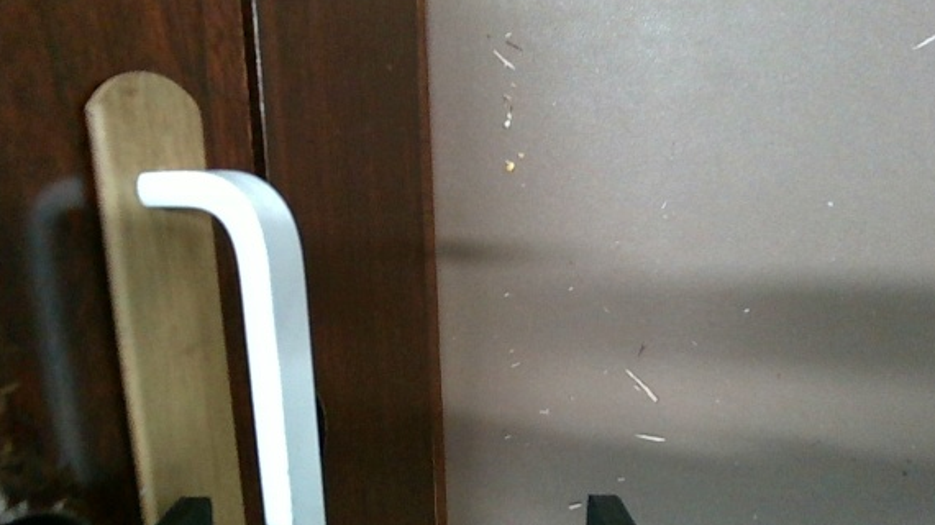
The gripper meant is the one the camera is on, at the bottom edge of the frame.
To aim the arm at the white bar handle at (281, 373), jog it 21 mm to the left and 47 mm up.
